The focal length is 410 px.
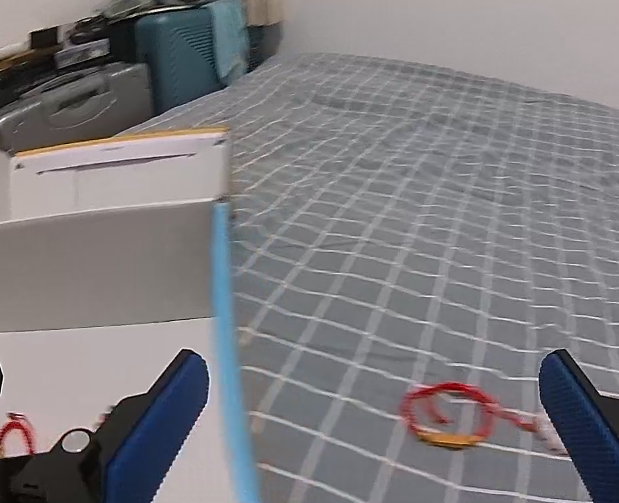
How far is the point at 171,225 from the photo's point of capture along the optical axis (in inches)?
12.30

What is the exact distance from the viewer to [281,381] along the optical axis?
316 mm

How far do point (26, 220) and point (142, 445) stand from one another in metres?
0.295

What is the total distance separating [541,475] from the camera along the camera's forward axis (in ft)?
0.754

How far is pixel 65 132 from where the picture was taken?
0.748m

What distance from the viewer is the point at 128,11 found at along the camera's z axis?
2.834 ft

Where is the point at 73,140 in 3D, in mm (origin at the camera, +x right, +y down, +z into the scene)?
(-527, -233, 773)

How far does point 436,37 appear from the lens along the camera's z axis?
1030 mm

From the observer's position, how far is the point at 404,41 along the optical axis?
42.43 inches

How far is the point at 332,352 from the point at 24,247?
0.285m

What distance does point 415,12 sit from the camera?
101.4 cm

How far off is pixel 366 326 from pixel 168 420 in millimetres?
286

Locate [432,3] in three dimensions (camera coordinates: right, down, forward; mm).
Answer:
(322, -707, 978)

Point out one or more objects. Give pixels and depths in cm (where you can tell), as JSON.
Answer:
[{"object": "white box", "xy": [67, 235], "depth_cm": 30.0}, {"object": "bed", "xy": [501, 221], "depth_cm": 53.9}, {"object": "red cord bracelet", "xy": [444, 419]}]

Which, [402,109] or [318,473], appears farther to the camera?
[402,109]

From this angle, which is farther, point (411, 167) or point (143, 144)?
point (411, 167)

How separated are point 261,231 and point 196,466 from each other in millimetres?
298

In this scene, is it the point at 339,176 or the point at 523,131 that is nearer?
the point at 339,176
